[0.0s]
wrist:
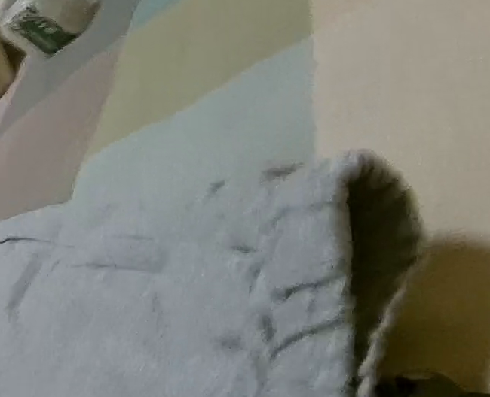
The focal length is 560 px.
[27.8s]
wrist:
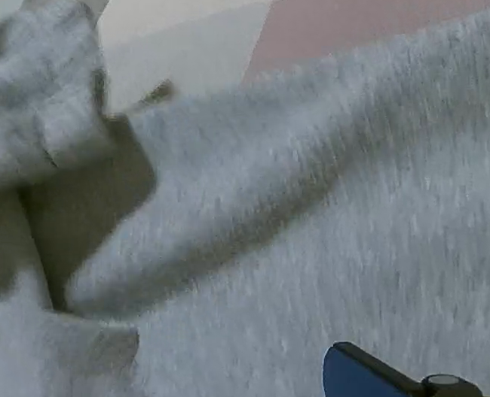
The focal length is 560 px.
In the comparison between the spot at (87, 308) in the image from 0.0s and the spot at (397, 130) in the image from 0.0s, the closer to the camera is the spot at (397, 130) in the image from 0.0s.
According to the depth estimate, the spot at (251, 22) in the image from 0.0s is 28.7 centimeters from the camera.
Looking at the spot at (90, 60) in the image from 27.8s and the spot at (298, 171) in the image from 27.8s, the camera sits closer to the spot at (298, 171) in the image from 27.8s.
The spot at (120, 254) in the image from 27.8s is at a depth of 24.0 centimeters.
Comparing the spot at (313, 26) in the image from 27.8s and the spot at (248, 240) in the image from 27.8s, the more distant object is the spot at (313, 26) in the image from 27.8s.
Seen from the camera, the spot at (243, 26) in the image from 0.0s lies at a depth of 29.2 centimeters.
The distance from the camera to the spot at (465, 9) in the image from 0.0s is 18.4 centimeters.
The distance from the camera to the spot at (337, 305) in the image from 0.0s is 10.7 centimeters.
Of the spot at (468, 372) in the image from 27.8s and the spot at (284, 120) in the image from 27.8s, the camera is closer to the spot at (468, 372) in the image from 27.8s.
